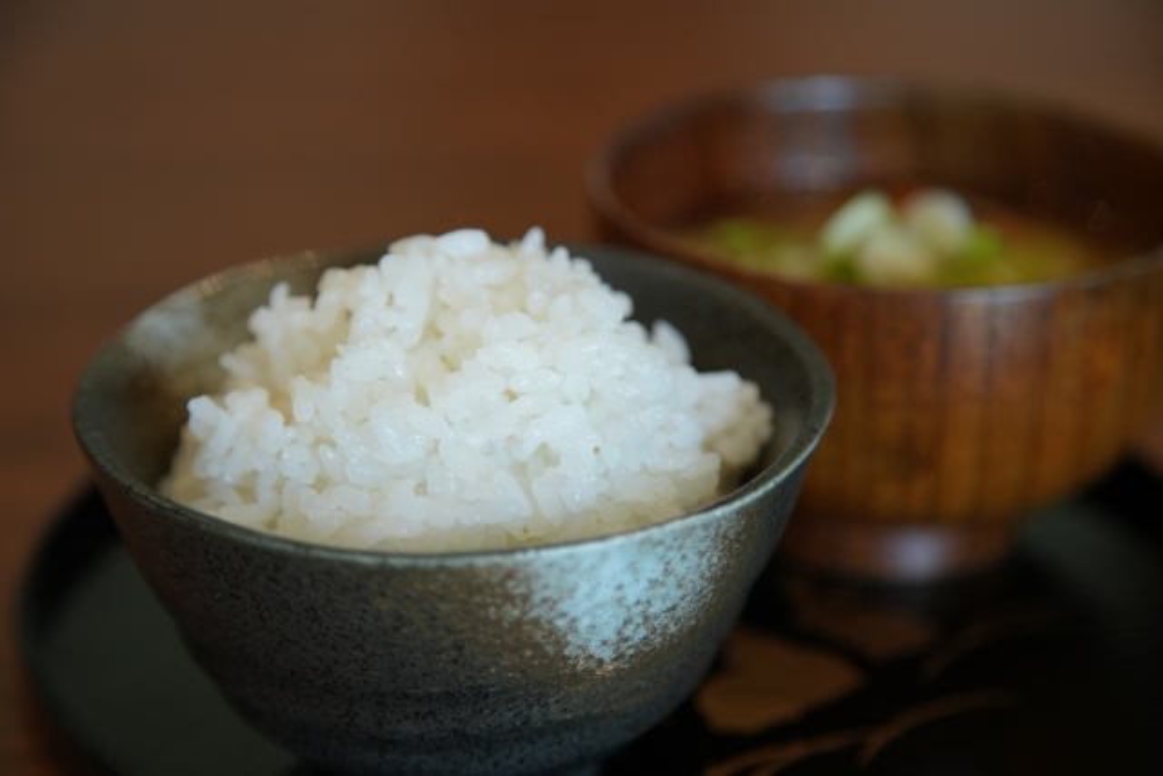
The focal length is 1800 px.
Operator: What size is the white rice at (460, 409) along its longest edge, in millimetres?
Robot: About 93 millimetres.
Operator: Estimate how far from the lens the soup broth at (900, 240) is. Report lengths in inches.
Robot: Approximately 15.1 inches.
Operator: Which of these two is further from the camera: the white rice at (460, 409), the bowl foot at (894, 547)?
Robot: Looks like the bowl foot.
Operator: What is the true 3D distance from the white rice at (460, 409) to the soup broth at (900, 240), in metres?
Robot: About 0.136 metres.
